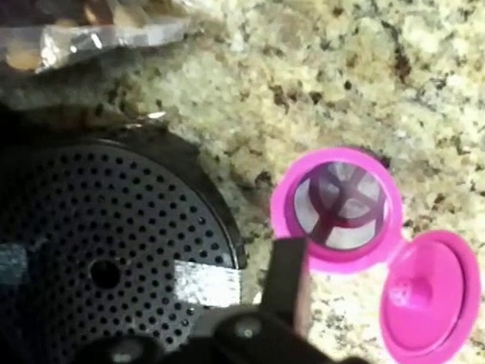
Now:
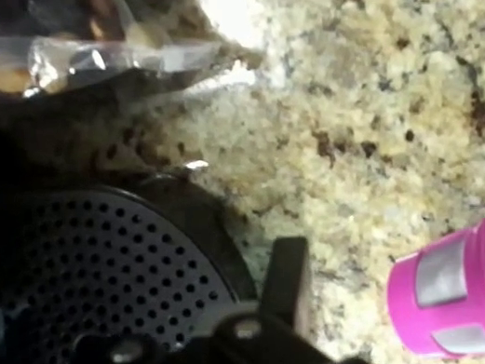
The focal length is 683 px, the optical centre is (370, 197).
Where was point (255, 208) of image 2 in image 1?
[226, 149]
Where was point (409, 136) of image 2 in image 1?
[347, 85]
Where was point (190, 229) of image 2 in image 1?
[177, 170]
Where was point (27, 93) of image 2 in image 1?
[37, 70]
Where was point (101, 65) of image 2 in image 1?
[99, 45]
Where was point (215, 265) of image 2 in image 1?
[202, 198]
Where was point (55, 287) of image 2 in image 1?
[69, 224]
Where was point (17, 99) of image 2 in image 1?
[27, 75]
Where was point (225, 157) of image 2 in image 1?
[197, 110]
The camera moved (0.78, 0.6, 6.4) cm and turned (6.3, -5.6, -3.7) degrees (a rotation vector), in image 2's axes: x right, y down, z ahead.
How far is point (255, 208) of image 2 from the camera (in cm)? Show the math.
Same point in image 1: (226, 149)
Lens distortion: small
Corrected for the turn = (226, 149) rotated by (-6.3, 5.6, 3.7) degrees = (296, 217)
Parallax in x = 296 − 255 = 41 px
Pixels from centre = 296 − 370 = -74 px
Depth = (focal length × move right − pixels from centre × move ahead) ÷ parallax = (683 × 0.78 − (-74) × 6.4) ÷ 41 = (532.74 − (-473.6)) ÷ 41 = 1006.34 ÷ 41 = 24.5 cm
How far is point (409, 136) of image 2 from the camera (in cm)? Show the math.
Same point in image 1: (347, 85)
Lens distortion: small
Corrected for the turn = (347, 85) rotated by (-6.3, 5.6, 3.7) degrees = (419, 162)
Parallax in y = 162 − 136 = 26 px
Pixels from centre = 162 − 197 = -35 px
Depth = (focal length × move down − pixels from centre × move ahead) ÷ parallax = (683 × 0.6 − (-35) × 6.4) ÷ 26 = (409.8 − (-224)) ÷ 26 = 633.8 ÷ 26 = 24.4 cm
